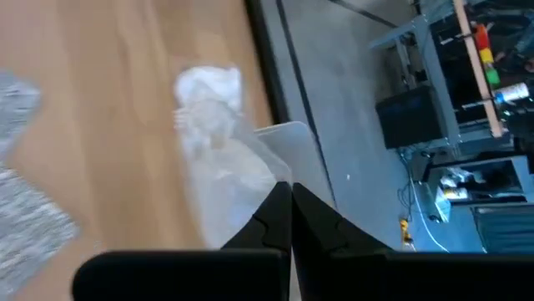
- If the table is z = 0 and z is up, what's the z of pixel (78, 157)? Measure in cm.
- 0 cm
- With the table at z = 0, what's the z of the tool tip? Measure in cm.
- 20 cm
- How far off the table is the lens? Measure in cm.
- 28 cm
